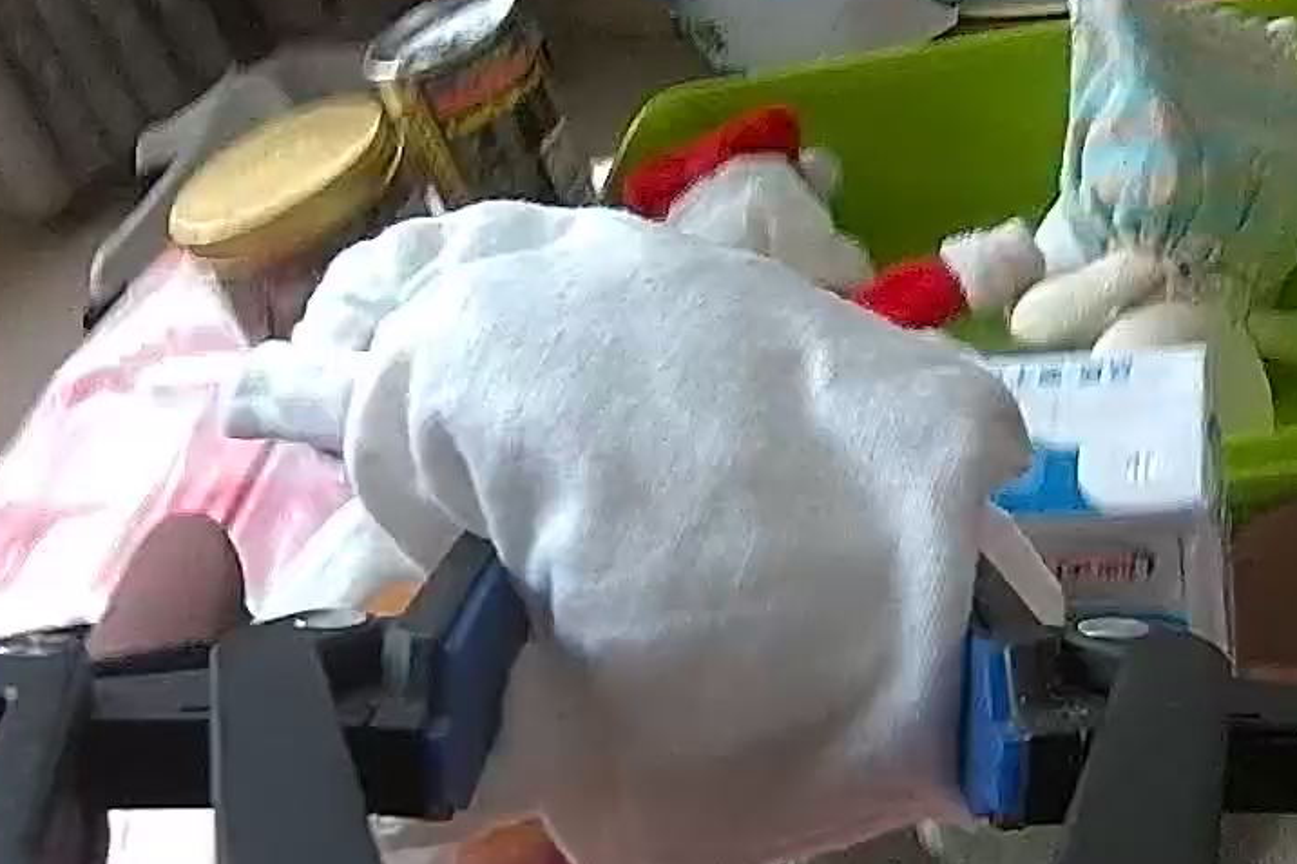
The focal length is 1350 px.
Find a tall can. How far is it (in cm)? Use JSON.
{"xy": [462, 71], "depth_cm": 41.3}
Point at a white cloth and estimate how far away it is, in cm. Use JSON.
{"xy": [734, 488], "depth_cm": 11.9}
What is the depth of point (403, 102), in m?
0.417
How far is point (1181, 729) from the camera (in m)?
0.079
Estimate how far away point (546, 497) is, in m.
0.122
